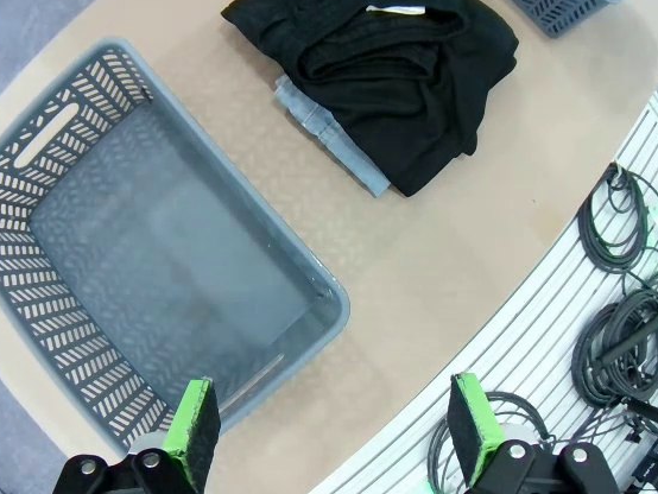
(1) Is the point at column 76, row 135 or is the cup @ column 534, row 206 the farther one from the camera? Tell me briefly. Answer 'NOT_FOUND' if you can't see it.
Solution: NOT_FOUND
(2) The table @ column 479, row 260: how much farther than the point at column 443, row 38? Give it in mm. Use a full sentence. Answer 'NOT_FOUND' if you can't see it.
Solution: The depth gap between the point at column 443, row 38 and the farther table @ column 479, row 260 is 95 millimeters.
